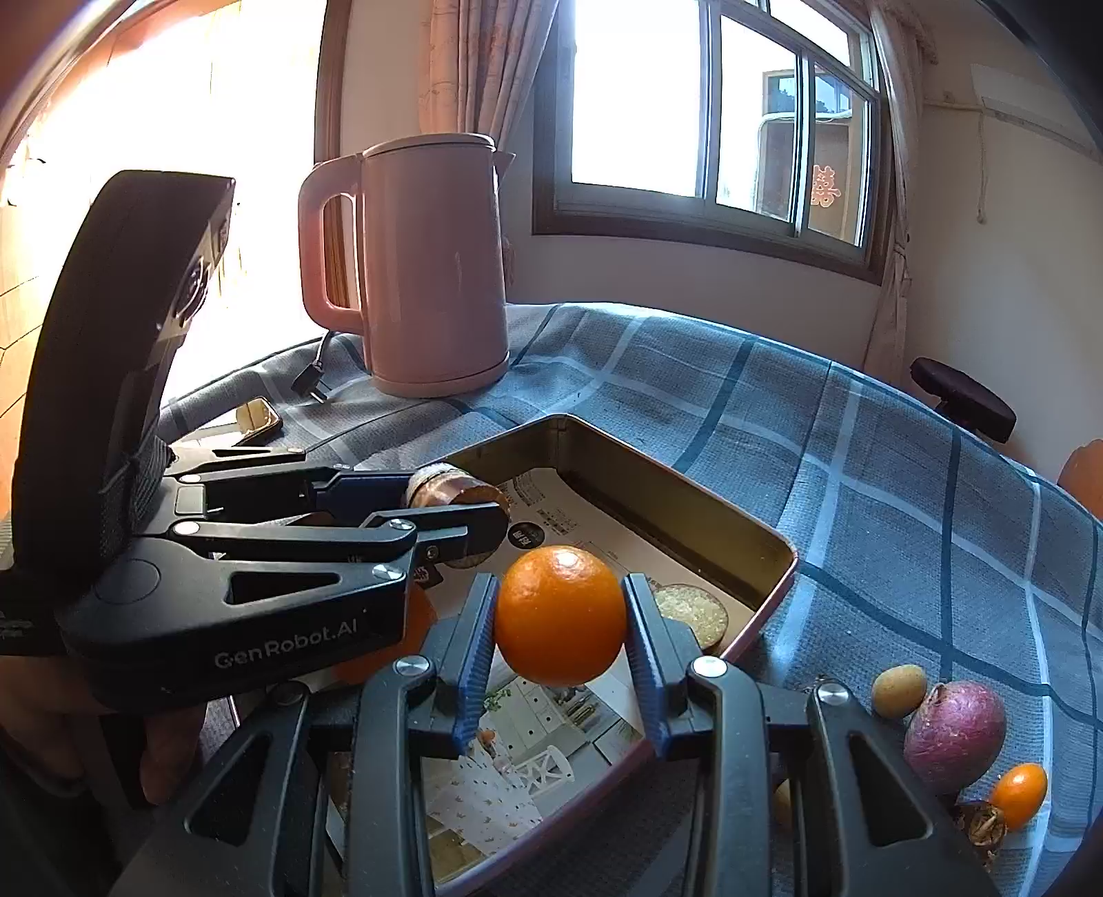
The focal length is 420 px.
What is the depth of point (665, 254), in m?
1.136
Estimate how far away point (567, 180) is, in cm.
94.8
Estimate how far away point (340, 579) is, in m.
0.080
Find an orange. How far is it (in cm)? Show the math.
Location: (560, 618)
Edge pixels: (495, 616), (626, 616)
Size in the image = 626 − 495 = 131 px
True size ≈ 3.3 cm
Depth = focal length × true size ÷ size in the image = 420 × 3.3 ÷ 131 = 10.6 cm
